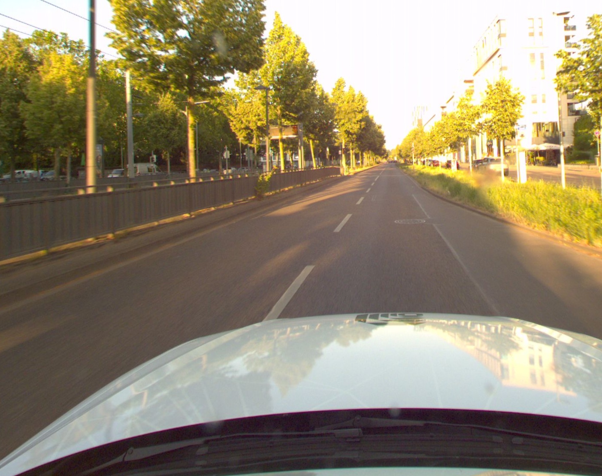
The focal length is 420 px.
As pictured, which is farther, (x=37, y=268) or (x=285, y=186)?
(x=285, y=186)

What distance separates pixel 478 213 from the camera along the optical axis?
1086cm

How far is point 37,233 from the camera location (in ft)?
22.3

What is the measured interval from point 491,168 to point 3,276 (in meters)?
31.4

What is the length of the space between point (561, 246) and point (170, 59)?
10.2 m

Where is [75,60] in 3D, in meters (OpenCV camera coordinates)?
(-11.60, -9.27, 23.20)

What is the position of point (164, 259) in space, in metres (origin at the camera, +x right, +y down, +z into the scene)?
(-2.07, 0.27, 7.38)

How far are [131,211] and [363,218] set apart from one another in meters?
5.29

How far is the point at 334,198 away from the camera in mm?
17104

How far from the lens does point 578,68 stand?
10092mm

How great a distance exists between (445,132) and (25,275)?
37.5 metres

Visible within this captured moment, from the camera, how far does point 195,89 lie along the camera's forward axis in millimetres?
12623

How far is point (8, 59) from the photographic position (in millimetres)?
33847

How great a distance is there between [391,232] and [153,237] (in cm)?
463

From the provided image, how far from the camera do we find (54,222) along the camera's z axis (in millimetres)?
7060

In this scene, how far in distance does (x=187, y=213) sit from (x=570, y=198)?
35.1 ft

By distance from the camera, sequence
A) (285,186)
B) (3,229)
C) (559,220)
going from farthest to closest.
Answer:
(285,186)
(559,220)
(3,229)

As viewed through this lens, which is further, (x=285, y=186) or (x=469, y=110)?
(x=469, y=110)

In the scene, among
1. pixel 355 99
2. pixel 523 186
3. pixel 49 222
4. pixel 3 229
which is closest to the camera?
pixel 3 229

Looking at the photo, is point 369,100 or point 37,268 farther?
point 369,100

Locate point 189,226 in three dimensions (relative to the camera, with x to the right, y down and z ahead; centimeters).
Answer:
(-235, -31, 995)

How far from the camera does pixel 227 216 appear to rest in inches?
459

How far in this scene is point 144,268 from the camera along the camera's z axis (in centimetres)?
688
